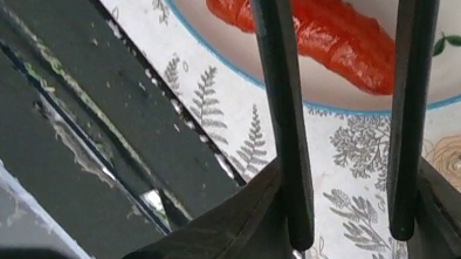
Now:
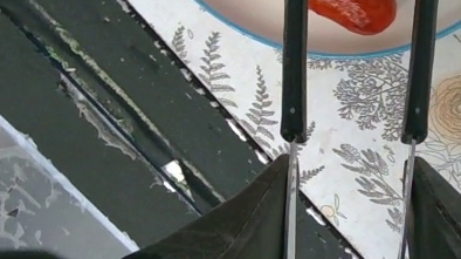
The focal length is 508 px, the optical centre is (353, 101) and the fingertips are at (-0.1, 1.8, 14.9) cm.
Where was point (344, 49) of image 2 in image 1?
[349, 105]
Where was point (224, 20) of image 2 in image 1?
[222, 59]
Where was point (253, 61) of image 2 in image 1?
[249, 100]
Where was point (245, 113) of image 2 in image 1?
[235, 150]
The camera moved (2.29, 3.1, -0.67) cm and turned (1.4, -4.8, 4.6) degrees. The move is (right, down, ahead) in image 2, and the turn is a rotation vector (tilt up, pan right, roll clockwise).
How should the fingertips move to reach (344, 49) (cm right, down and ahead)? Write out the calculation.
In image 1: (349, 105)
Lens distortion: small
With the camera's turn undone = (349, 105) rotated by (-1.4, 4.8, -4.6) degrees = (392, 116)
Shift in y = 116 - 49 = 67 px
Pixels from centre = 116 - 101 = 15 px
Depth = (focal length × move down - pixels from centre × move ahead) / shift = (508 × 3.1 - 15 × (-0.67)) / 67 = (1574.8 - (-10.05)) / 67 = 1584.85 / 67 = 23.7 cm
Right of the camera = (x - centre x) × depth / focal length = (344 - 353) × 23.7 / 508 = -0.4 cm
Down from the camera = (y - centre y) × depth / focal length = (49 - 101) × 23.7 / 508 = -2.4 cm
Offset = (right, down, depth) - fingertips = (-0.4, -2.4, 23.7) - (-0.1, 1.8, 14.9) = (-0.3, -4.2, 8.8) cm
Would the fingertips close on that exact spot? no
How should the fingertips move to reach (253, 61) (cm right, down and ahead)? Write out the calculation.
In image 1: (249, 100)
Lens distortion: small
With the camera's turn undone = (249, 100) rotated by (-1.4, 4.8, -4.6) degrees = (293, 119)
Shift in y = 119 - 61 = 58 px
Pixels from centre = 119 - 101 = 18 px
Depth = (focal length × move down - pixels from centre × move ahead) / shift = (508 × 3.1 - 18 × (-0.67)) / 58 = (1574.8 - (-12.06)) / 58 = 1586.86 / 58 = 27.4 cm
Right of the camera = (x - centre x) × depth / focal length = (253 - 353) × 27.4 / 508 = -5.4 cm
Down from the camera = (y - centre y) × depth / focal length = (61 - 101) × 27.4 / 508 = -2.2 cm
Offset = (right, down, depth) - fingertips = (-5.4, -2.2, 27.4) - (-0.1, 1.8, 14.9) = (-5.3, -4.0, 12.5) cm
Would the fingertips close on that exact spot? no
